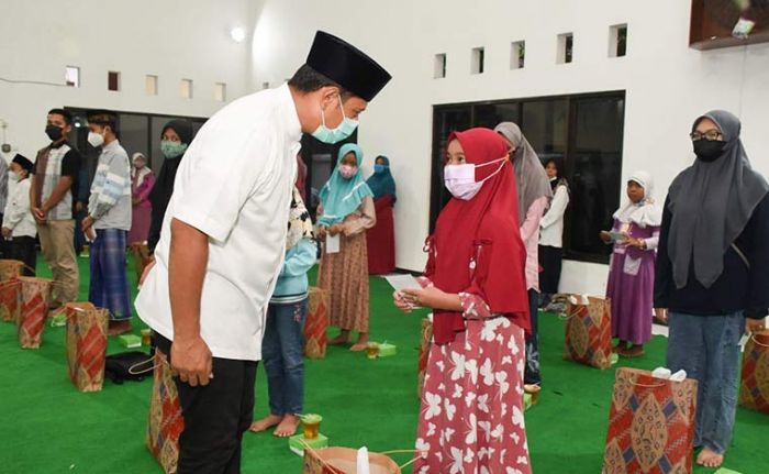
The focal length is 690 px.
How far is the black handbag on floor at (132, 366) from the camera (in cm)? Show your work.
Opposite edges: (104, 371), (153, 363)
Real size ≈ 28.5 cm
Size in pixels = sqrt((153 - 104)^2 + (371 - 363)^2) = 50 px
Depth = focal length * real size / size in pixels = 690 * 28.5 / 50 = 393.3 cm
